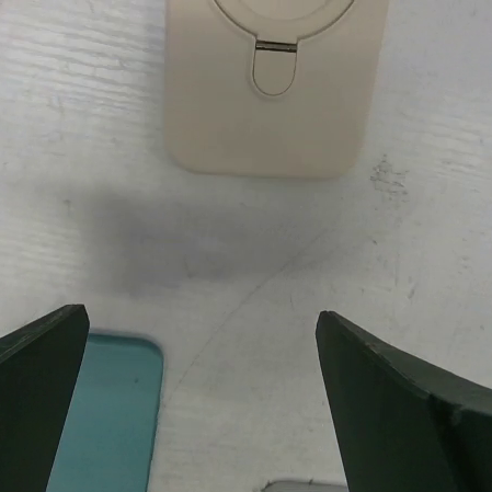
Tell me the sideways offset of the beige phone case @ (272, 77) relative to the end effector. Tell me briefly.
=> Maybe 0.025m to the right.
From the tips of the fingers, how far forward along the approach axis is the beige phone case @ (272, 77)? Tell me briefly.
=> Looks like 0.070m.
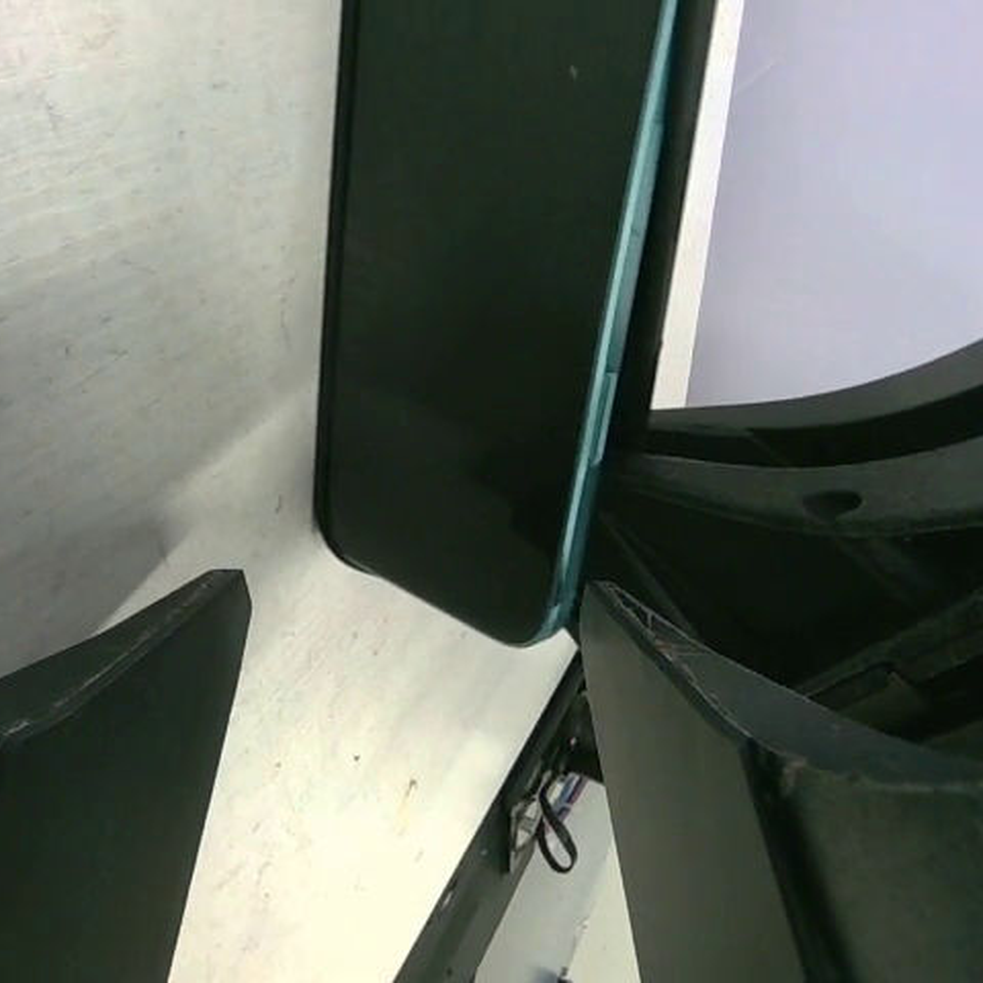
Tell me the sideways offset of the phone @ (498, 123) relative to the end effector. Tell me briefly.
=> Maybe 0.015m to the right.
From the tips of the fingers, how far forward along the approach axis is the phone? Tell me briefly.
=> Looks like 0.065m.
